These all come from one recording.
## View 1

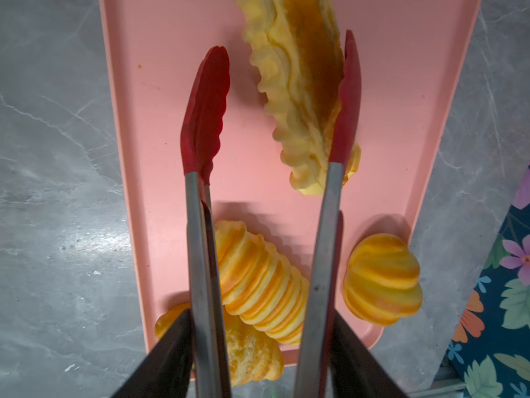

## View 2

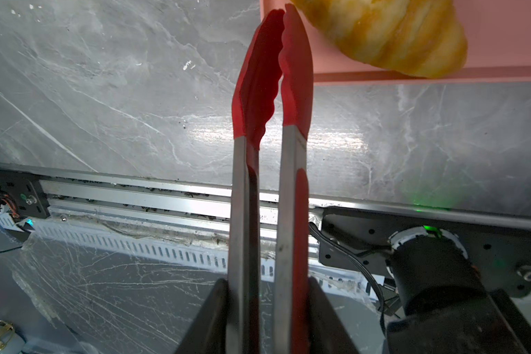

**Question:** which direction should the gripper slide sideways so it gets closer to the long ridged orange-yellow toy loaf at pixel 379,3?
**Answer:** right

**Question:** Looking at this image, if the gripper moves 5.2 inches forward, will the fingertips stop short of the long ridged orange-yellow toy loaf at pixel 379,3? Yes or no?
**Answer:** no

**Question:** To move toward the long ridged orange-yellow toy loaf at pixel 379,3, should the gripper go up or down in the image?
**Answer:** up

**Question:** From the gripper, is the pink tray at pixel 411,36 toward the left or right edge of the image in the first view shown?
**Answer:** right

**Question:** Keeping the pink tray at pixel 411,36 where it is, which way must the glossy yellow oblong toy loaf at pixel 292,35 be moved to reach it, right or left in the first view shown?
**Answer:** right

